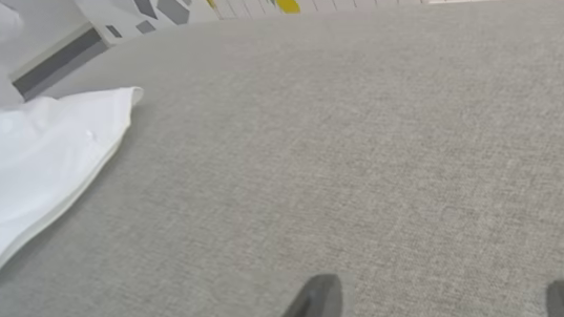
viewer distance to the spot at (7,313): 25.3 cm
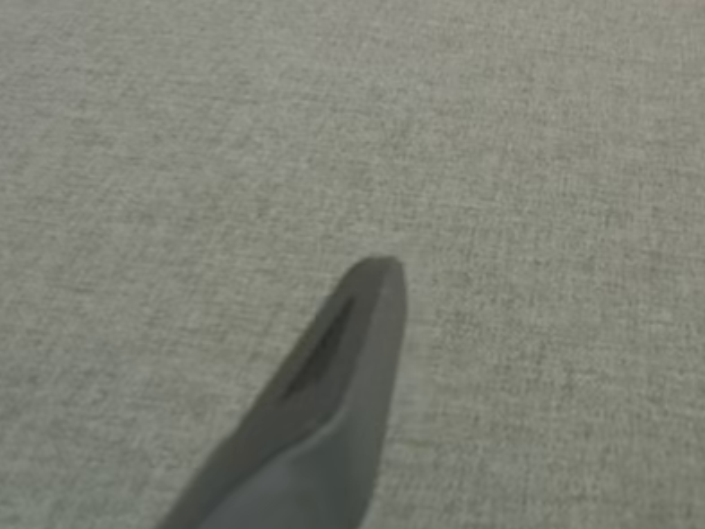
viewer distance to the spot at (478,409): 14.5 cm
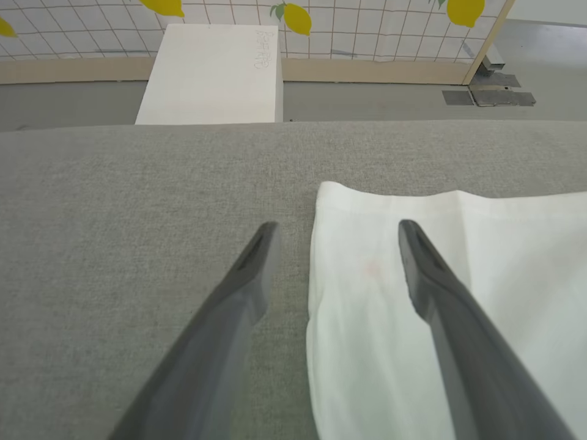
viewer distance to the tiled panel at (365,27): 57.2 cm
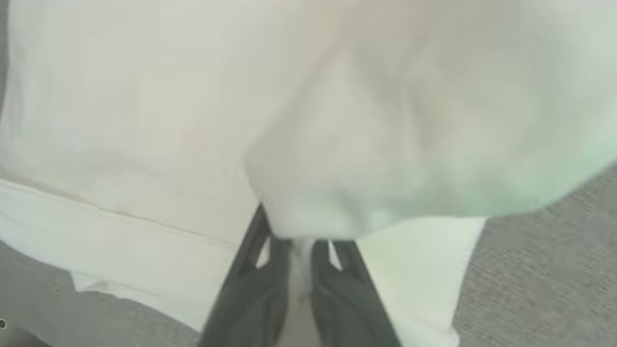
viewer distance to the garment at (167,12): 17.8 cm
